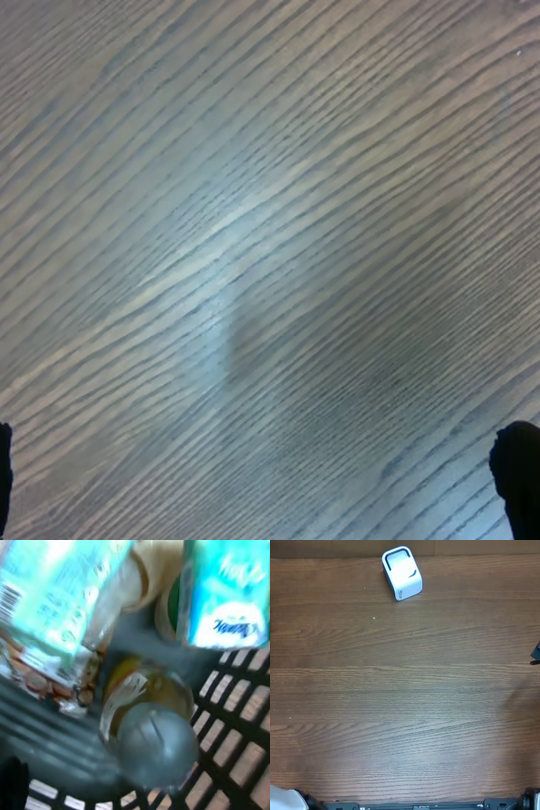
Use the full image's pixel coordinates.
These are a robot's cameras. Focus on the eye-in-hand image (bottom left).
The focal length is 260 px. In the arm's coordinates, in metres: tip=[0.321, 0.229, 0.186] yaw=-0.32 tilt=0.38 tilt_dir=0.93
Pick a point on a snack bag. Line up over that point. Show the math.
Snack bag: pixel (41, 678)
Going straight down, the gripper lands at: (137, 762)
Error right in the image ~ -0.080 m
Error up in the image ~ 0.021 m
Image right, in the arm's axes = (cos(yaw), sin(yaw)) = (cos(-0.32), sin(-0.32)) = (0.949, -0.315)
Image up, in the arm's axes = (-sin(yaw), cos(yaw)) = (0.315, 0.949)
Move = error right * image right + error up * image up = -0.080 * (0.949, -0.315) + 0.021 * (0.315, 0.949) = (-0.069, 0.045) m
Target = tip + move = (0.321, 0.229) + (-0.069, 0.045) = (0.252, 0.274) m
Distance to move = sqrt((-0.069)**2 + 0.045**2) = 0.082 m
Lined up before moving (within 0.02 m)? 0.082 >= 0.02, so no
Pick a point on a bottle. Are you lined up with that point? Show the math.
Bottle: pixel (149, 736)
Going straight down, the gripper lands at: (137, 762)
Error right in the image ~ 0.005 m
Error up in the image ~ 0.010 m
Image right, in the arm's axes = (cos(yaw), sin(yaw)) = (cos(-0.32), sin(-0.32)) = (0.949, -0.315)
Image up, in the arm's axes = (-sin(yaw), cos(yaw)) = (0.315, 0.949)
Move = error right * image right + error up * image up = 0.005 * (0.949, -0.315) + 0.010 * (0.315, 0.949) = (0.008, 0.008) m
Target = tip + move = (0.321, 0.229) + (0.008, 0.008) = (0.329, 0.237) m
Distance to move = sqrt(0.008**2 + 0.008**2) = 0.011 m
Lined up (within 0.02 m)? 0.011 < 0.02, so yes
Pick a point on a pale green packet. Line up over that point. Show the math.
Pale green packet: pixel (47, 595)
Going straight down, the gripper lands at: (137, 762)
Error right in the image ~ -0.064 m
Error up in the image ~ 0.094 m
Image right, in the arm's axes = (cos(yaw), sin(yaw)) = (cos(-0.32), sin(-0.32)) = (0.949, -0.315)
Image up, in the arm's axes = (-sin(yaw), cos(yaw)) = (0.315, 0.949)
Move = error right * image right + error up * image up = -0.064 * (0.949, -0.315) + 0.094 * (0.315, 0.949) = (-0.031, 0.109) m
Target = tip + move = (0.321, 0.229) + (-0.031, 0.109) = (0.290, 0.338) m
Distance to move = sqrt((-0.031)**2 + 0.109**2) = 0.113 m
Lined up before moving (within 0.02 m)? 0.113 >= 0.02, so no
